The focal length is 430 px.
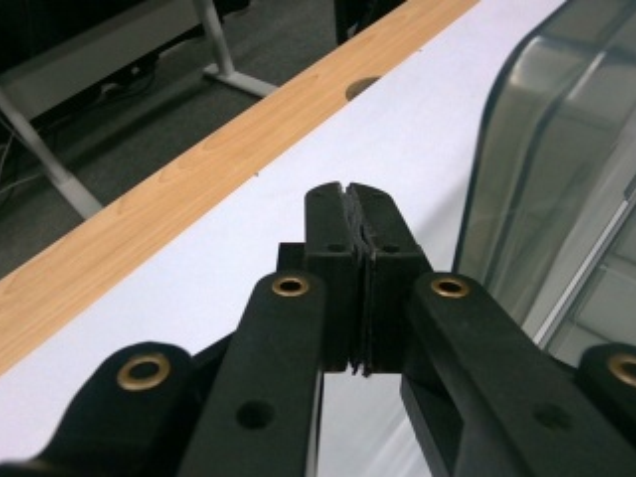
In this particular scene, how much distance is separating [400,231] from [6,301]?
12.03 inches

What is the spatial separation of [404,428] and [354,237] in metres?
0.120

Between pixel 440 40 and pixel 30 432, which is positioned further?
pixel 440 40

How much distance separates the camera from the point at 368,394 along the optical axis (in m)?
0.192

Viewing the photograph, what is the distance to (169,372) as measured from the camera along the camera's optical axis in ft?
0.199

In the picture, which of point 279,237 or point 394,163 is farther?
point 394,163

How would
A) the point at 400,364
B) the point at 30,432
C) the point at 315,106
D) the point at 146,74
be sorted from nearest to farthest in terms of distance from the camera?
the point at 400,364 < the point at 30,432 < the point at 315,106 < the point at 146,74

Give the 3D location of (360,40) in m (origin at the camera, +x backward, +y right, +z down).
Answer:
(-0.458, 0.046, -0.211)

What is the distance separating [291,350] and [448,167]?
9.59 inches

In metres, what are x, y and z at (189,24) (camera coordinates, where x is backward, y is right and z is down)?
(-1.628, -0.490, -0.817)

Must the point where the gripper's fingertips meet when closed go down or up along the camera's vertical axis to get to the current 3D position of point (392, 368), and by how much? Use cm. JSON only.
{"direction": "down", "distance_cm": 2.1}

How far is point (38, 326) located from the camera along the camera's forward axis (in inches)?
10.63

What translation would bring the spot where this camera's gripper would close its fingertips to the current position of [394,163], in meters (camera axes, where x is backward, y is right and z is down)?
(-0.179, 0.042, -0.057)

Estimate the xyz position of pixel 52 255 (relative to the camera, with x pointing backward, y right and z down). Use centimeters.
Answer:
(-31.2, -19.5, 1.2)

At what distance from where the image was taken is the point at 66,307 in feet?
0.910

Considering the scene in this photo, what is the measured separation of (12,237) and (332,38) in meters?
1.488

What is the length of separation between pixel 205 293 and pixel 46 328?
0.114 meters

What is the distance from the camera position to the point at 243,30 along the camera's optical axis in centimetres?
212.5

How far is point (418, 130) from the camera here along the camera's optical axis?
31.1 cm

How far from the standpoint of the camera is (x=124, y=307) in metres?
0.244

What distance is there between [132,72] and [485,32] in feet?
6.097

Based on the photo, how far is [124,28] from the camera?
1.440 m

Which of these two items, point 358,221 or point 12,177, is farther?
point 12,177

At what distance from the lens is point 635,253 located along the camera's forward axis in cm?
20.5

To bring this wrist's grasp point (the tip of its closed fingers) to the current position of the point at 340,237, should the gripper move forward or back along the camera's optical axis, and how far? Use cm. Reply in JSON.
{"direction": "back", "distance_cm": 2.2}

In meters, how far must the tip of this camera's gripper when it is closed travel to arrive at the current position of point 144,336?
0.162

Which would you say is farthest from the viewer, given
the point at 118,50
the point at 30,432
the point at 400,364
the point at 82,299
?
the point at 118,50
